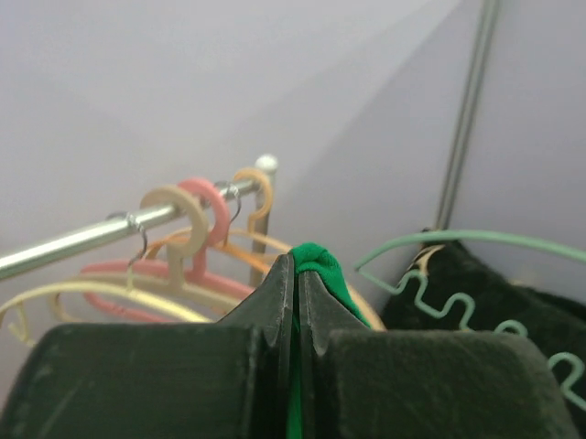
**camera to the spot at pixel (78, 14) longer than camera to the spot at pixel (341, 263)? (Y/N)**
N

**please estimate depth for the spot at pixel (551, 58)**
26.6 inches

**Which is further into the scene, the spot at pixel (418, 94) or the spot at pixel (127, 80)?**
the spot at pixel (418, 94)

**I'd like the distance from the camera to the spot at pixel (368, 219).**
32.4 inches

